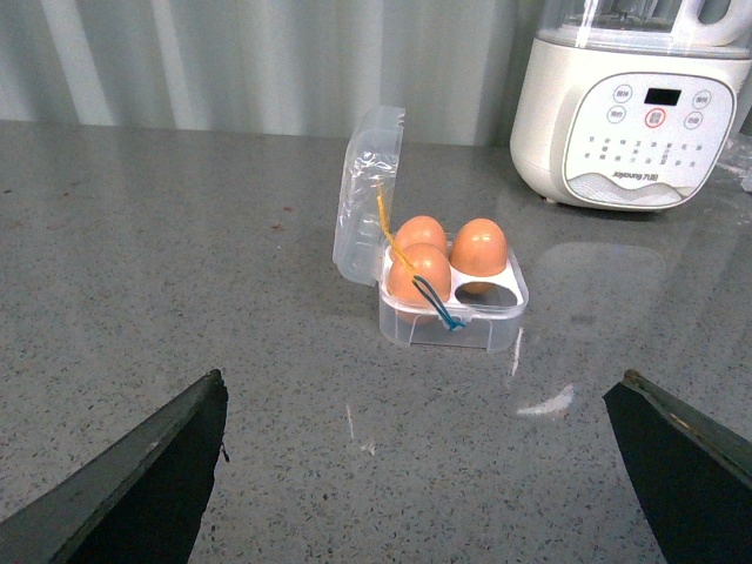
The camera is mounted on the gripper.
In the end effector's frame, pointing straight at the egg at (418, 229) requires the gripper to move down.
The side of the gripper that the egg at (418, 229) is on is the right.
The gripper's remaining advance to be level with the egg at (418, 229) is 233 millimeters.
